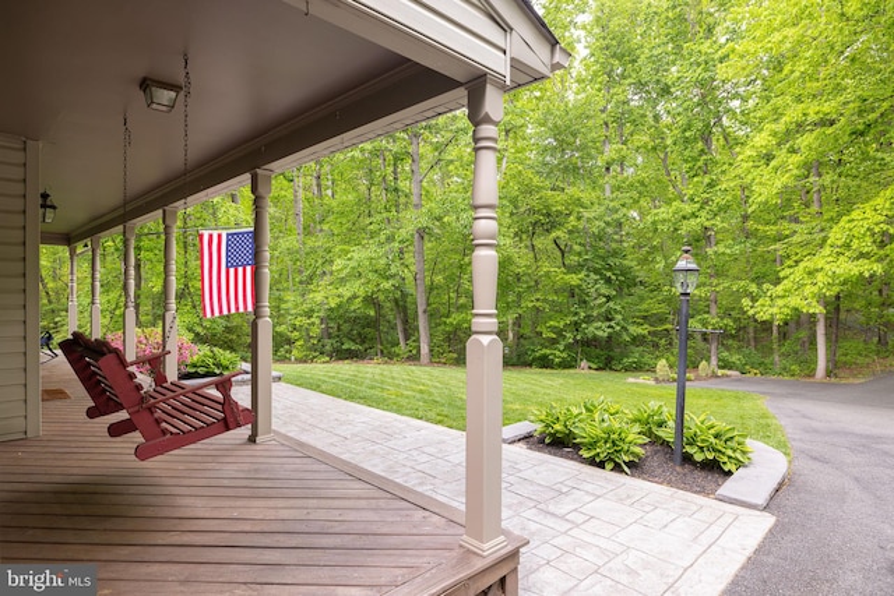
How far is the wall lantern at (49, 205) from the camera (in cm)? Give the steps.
Edges: (46, 190), (48, 223)
Real size ≈ 41.1 cm
Apparent size = √((48 − 46)² + (223 − 190)²) = 33 px
Focal length ≈ 460 px
Distance = focal length × real size / apparent size = 460 × 41.1 / 33 = 572.9 cm
